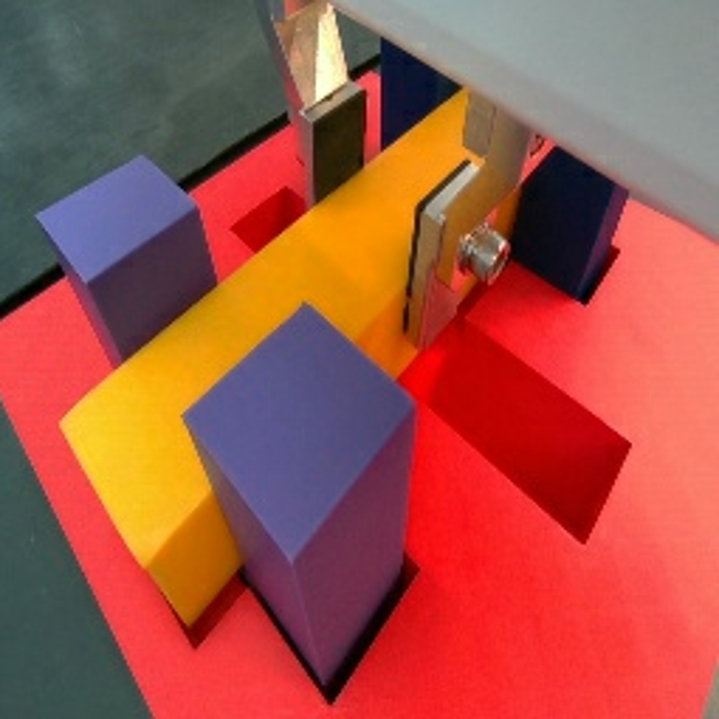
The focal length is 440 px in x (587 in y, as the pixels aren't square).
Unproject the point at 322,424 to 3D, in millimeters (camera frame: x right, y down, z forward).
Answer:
(-6, 8, 76)

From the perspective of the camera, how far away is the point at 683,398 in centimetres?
14.4

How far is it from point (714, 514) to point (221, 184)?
0.694 ft

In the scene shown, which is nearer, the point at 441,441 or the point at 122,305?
the point at 122,305

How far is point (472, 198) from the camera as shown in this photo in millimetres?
107

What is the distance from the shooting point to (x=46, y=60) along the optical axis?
0.859 feet

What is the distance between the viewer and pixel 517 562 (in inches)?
4.66

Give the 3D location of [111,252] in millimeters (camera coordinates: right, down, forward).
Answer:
(-58, -19, 101)

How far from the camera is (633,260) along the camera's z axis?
0.178m

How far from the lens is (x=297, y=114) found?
12.8 cm

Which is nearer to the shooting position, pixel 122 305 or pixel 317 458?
pixel 317 458

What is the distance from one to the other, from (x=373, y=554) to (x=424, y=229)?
0.193ft

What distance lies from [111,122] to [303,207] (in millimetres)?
163

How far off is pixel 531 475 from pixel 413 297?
0.284ft

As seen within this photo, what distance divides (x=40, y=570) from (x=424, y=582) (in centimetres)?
15.8

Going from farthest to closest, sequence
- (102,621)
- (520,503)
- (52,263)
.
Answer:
1. (52,263)
2. (102,621)
3. (520,503)

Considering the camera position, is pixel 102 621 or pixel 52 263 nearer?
pixel 102 621

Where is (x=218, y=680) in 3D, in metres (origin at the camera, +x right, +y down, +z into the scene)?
(-0.034, 0.058, 0.104)

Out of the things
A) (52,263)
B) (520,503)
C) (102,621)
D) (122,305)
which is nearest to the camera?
(122,305)

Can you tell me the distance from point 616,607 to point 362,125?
124 millimetres

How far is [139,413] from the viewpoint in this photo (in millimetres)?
102

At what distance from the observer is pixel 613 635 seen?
109 mm

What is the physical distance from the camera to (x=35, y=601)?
0.167 meters
